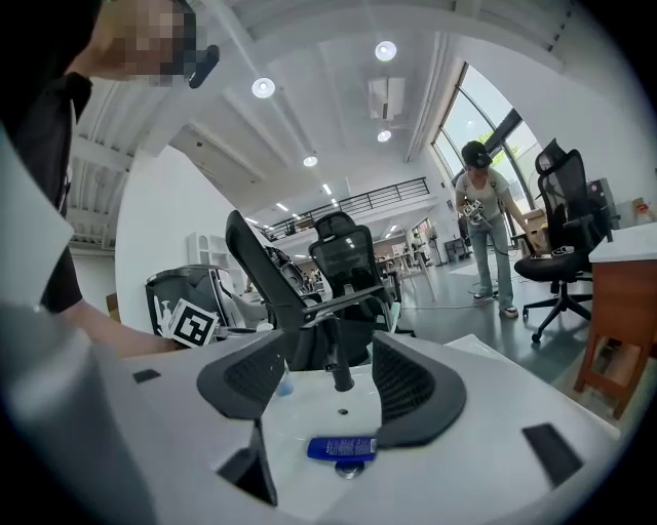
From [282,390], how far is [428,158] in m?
6.798

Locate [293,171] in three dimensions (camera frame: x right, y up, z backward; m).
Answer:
(-1.526, 3.643, -5.917)

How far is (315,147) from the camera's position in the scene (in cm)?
531.3

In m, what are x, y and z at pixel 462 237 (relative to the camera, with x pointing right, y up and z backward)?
(3.917, 0.632, -3.749)

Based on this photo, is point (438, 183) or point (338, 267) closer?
point (338, 267)

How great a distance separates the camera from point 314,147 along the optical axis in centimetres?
531.1

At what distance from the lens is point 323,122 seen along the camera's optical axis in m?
4.251

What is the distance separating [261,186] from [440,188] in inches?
280.80

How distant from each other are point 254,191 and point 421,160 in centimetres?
712.8

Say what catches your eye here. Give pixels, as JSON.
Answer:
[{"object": "drain", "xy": [347, 469]}]

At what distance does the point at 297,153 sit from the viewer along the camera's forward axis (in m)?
5.459

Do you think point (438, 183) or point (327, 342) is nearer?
point (327, 342)

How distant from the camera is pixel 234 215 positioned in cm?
37.1

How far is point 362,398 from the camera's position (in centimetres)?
24.8

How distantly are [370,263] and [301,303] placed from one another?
0.694 meters

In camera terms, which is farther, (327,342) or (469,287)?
(469,287)

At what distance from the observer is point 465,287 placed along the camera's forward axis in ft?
6.316

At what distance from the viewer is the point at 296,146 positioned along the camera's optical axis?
511.0cm
